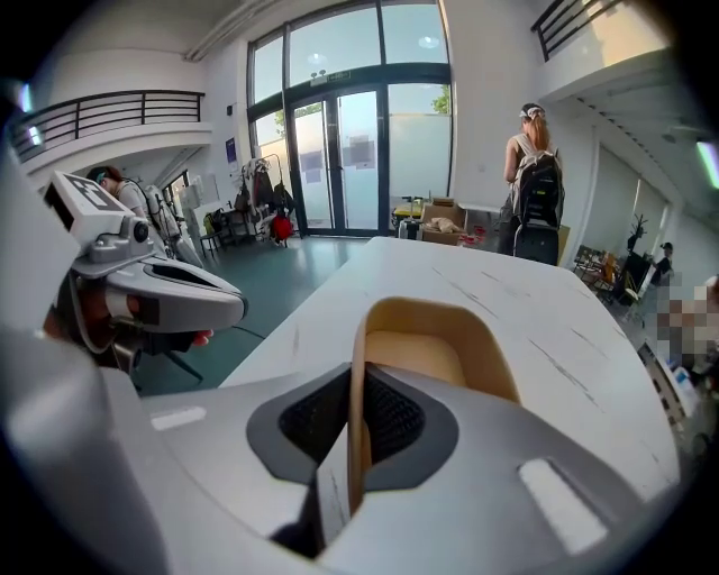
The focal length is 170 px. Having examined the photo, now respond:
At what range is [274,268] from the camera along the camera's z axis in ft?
6.833

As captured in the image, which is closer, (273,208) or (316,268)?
(316,268)

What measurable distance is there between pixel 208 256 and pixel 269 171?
2.021m

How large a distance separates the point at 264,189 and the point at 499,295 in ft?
10.504

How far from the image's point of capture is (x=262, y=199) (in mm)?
2479

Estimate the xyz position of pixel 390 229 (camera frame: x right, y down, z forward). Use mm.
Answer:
(488, -843, 2627)

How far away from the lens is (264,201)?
252.2 centimetres

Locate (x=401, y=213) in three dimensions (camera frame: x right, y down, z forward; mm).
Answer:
(567, -930, 2181)

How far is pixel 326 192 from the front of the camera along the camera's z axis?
2580 millimetres

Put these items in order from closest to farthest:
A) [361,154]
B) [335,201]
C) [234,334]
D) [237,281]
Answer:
[234,334]
[237,281]
[361,154]
[335,201]

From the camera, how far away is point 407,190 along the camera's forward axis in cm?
227.6

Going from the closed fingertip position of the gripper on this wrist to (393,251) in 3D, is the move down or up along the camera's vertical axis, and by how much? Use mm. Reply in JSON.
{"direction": "up", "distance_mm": 140}

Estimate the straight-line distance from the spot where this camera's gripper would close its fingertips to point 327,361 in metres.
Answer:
0.098

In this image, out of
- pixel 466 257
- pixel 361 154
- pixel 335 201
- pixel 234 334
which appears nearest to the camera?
pixel 466 257

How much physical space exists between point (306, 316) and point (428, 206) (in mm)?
2049

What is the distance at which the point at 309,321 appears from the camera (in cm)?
24.6

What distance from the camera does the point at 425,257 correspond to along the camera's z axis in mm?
414

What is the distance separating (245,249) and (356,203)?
2153 mm

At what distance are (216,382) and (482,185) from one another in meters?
3.271

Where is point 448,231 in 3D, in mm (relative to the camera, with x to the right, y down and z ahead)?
(895, -509, 1563)

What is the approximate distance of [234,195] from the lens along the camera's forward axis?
9.014 feet

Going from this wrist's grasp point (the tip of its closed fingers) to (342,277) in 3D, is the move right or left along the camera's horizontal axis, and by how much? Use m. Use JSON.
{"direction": "left", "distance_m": 0.030}

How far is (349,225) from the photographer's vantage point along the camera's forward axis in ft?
9.166

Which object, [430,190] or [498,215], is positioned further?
[430,190]

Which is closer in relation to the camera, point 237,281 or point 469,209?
point 469,209

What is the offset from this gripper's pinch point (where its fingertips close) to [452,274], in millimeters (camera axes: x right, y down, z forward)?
(206, -70, 234)

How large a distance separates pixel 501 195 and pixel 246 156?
13.735 ft
